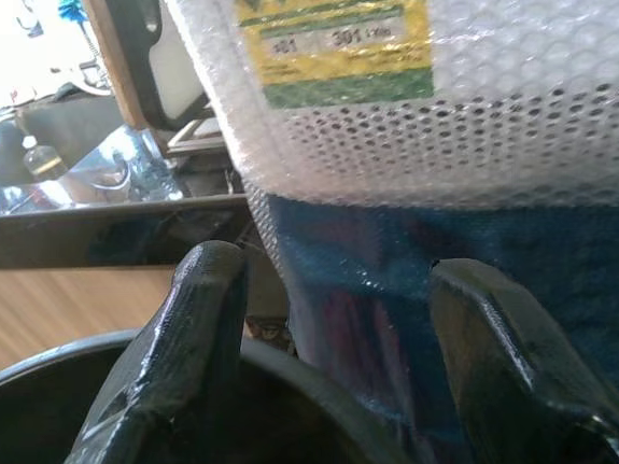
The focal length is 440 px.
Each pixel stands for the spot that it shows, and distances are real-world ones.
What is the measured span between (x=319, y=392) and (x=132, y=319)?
0.552m

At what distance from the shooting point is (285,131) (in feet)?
0.733

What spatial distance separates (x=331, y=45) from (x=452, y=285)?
12.8 cm

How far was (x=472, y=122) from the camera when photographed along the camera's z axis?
187 mm

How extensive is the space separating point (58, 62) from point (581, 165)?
1.048 metres

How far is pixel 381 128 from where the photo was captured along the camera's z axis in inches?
8.03

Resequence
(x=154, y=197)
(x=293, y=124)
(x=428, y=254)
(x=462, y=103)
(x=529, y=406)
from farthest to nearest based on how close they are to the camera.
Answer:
(x=154, y=197) > (x=428, y=254) > (x=293, y=124) > (x=462, y=103) > (x=529, y=406)

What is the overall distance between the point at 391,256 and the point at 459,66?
0.126 m

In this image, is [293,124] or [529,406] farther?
[293,124]

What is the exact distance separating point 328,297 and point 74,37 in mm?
870

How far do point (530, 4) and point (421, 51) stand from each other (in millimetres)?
39

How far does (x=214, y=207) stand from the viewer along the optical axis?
0.430 m

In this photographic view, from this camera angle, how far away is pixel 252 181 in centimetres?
28.5

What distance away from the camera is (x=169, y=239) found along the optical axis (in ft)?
1.576

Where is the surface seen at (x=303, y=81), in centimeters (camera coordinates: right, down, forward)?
(-0.3, -6.9, 19.7)

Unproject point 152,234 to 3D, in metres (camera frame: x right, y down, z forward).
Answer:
(-0.174, 0.002, 0.483)

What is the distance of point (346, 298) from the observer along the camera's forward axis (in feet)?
1.019

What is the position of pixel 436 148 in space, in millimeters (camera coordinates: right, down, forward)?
(59, -39, 202)

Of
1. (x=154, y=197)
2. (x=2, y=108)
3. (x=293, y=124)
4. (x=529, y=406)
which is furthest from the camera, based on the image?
(x=2, y=108)

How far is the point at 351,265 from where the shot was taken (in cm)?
28.8

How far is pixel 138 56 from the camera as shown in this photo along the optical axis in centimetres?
35.6

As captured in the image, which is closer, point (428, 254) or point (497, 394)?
point (497, 394)
